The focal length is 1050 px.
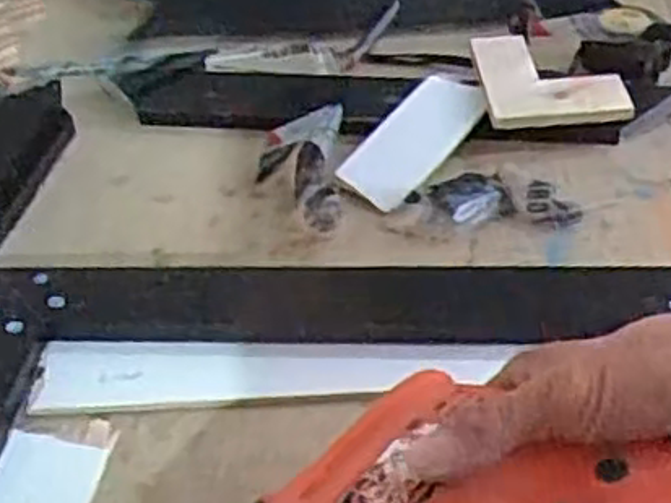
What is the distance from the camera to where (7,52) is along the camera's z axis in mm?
811

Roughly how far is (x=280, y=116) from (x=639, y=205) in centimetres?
25.0

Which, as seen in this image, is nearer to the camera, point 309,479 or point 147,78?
point 309,479

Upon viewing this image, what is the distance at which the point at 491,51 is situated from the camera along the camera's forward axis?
2.352ft

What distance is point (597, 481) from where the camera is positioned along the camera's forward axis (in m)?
0.388

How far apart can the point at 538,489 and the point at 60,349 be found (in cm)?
27.4

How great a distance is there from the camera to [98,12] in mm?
932

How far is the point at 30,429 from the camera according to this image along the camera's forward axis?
51.4 cm

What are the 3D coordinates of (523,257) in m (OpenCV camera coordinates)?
(0.110, 0.003, 0.611)

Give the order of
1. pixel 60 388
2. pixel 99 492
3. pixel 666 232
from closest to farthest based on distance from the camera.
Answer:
pixel 99 492 < pixel 60 388 < pixel 666 232

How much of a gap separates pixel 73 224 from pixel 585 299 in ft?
1.036

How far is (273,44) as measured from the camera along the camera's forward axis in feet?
2.563

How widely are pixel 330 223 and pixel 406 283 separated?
3.05 inches

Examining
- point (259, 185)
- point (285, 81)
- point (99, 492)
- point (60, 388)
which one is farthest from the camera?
point (285, 81)

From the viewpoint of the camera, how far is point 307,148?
2.166 feet

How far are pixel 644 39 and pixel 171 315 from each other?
0.374 metres

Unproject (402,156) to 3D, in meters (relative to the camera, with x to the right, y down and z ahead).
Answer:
(0.043, -0.061, 0.677)

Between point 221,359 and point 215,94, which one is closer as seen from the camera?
point 221,359

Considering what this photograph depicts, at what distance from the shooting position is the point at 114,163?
717mm

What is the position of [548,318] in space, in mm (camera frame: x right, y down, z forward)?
(109, 35, 540)

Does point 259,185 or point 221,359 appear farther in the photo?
point 259,185

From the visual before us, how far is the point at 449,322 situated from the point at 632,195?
0.166m

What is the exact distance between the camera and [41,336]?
1.825 feet
